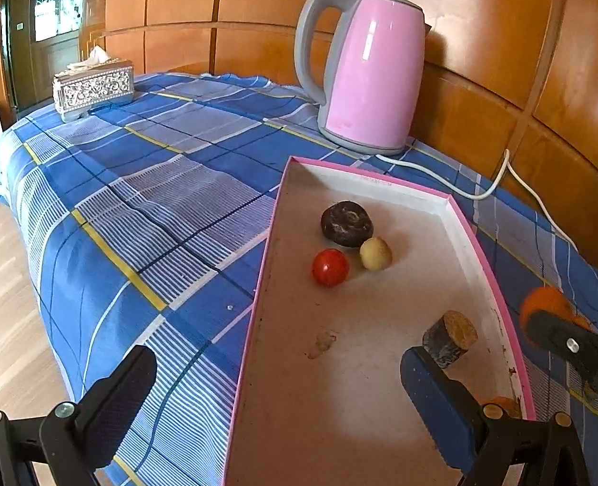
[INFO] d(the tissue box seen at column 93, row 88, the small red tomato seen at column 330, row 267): 0.572 meters
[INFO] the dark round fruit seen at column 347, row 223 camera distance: 0.232 meters
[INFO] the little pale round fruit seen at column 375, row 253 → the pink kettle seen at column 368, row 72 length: 0.267 meters
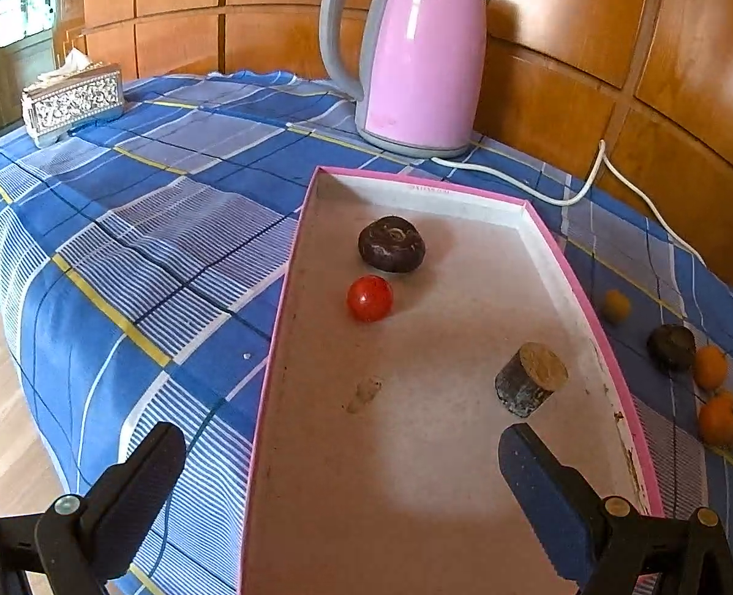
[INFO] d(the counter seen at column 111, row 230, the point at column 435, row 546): 0.307 meters
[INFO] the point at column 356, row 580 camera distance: 0.117 meters
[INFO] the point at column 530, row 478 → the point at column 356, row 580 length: 0.085 meters
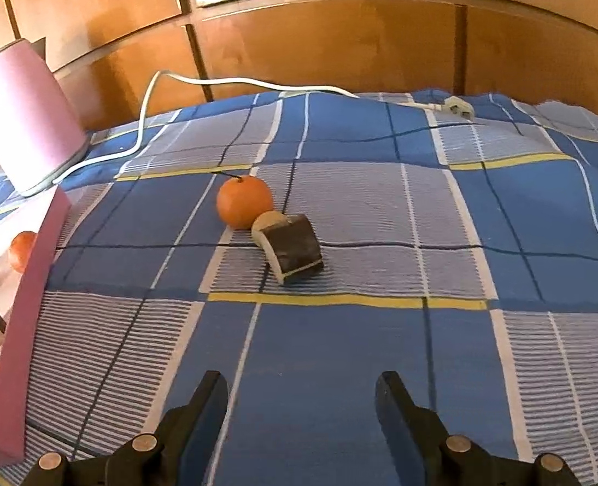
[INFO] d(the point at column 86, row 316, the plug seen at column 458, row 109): 0.410 meters
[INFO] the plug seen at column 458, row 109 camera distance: 0.334 meters
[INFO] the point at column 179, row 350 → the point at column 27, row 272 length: 0.154 meters
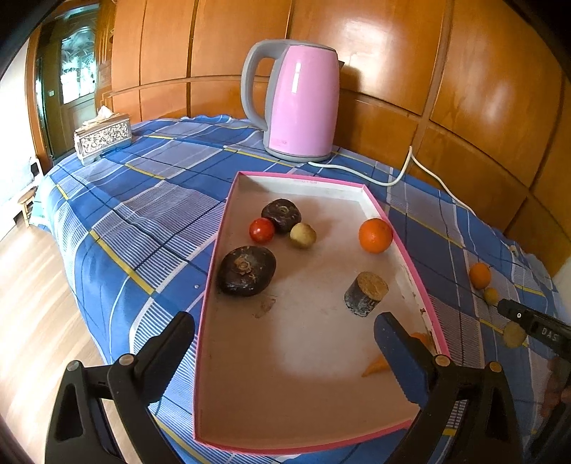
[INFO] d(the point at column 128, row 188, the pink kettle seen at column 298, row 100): 0.330 meters
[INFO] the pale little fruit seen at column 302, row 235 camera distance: 0.217 meters
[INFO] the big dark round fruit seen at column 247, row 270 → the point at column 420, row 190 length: 0.450 meters
